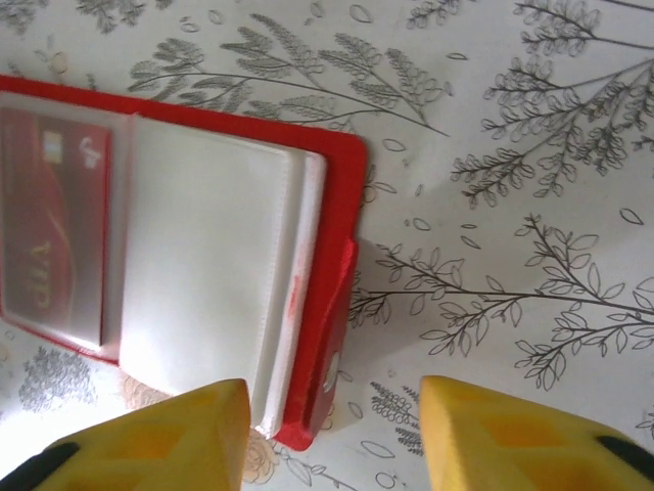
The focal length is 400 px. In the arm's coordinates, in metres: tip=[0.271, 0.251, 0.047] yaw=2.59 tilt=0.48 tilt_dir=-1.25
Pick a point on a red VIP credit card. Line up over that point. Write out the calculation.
Red VIP credit card: pixel (53, 158)
Where the gripper would land: (373, 344)
Offset right in the image ≈ -0.120 m
Offset up in the image ≈ 0.062 m
Image right, in the arm's axes = (cos(yaw), sin(yaw)) = (cos(2.59), sin(2.59)) = (-0.852, 0.524)
Image up, in the arm's axes = (-sin(yaw), cos(yaw)) = (-0.524, -0.852)
Move = offset right * image right + offset up * image up = -0.120 * (-0.852, 0.524) + 0.062 * (-0.524, -0.852) = (0.070, -0.116) m
Goal = tip + move = (0.271, 0.251) + (0.070, -0.116) = (0.341, 0.135) m
Length of the move = sqrt(0.070^2 + (-0.116)^2) = 0.135 m
Lined up before moving (within 0.02 m)? 0.135 >= 0.02, so no
